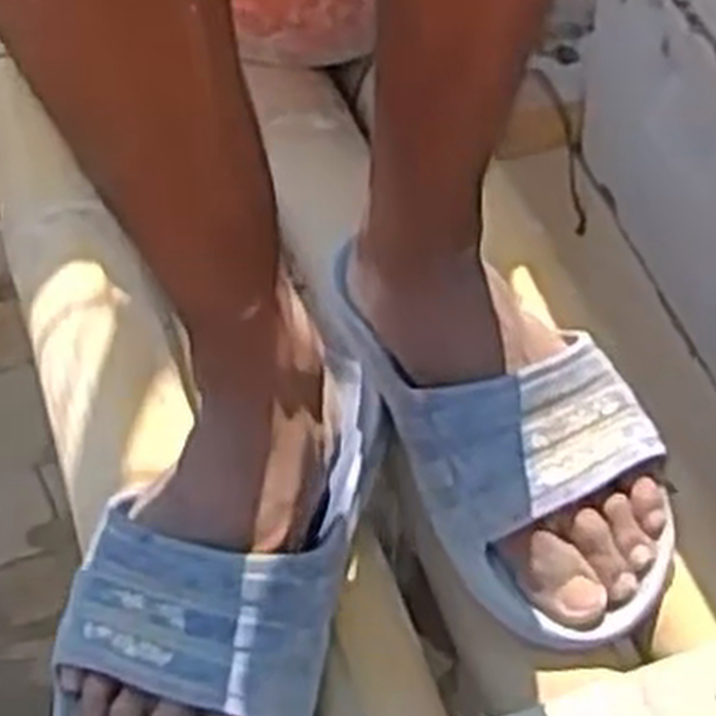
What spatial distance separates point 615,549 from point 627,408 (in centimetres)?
6.9

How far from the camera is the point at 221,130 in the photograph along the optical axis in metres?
0.48

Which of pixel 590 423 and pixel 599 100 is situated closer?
pixel 590 423

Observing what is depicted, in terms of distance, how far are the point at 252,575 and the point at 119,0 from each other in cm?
24.2

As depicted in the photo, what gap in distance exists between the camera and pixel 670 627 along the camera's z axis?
599 millimetres

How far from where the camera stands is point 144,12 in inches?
17.15

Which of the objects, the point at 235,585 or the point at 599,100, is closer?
the point at 235,585

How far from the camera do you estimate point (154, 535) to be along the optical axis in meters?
0.57

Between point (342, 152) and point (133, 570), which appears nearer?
point (133, 570)

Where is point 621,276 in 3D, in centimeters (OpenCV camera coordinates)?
(18.7, -5.7, 94.5)

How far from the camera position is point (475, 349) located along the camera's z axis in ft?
2.07

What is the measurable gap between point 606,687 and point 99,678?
0.718ft

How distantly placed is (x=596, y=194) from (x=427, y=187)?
37.6cm

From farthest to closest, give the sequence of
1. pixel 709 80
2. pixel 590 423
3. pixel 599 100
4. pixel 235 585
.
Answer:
pixel 599 100 > pixel 709 80 > pixel 590 423 > pixel 235 585

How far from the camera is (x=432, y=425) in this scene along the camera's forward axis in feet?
2.03

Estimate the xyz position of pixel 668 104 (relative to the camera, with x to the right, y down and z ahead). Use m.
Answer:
(0.181, -0.147, 0.784)

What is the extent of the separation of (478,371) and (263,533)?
5.27 inches

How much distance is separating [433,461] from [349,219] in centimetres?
29.9

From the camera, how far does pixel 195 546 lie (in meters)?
0.56

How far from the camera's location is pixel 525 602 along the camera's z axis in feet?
1.97

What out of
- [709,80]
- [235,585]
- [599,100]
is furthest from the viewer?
[599,100]

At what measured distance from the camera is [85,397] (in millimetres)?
704

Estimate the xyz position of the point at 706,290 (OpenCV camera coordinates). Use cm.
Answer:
(20.5, -3.9, 78.4)
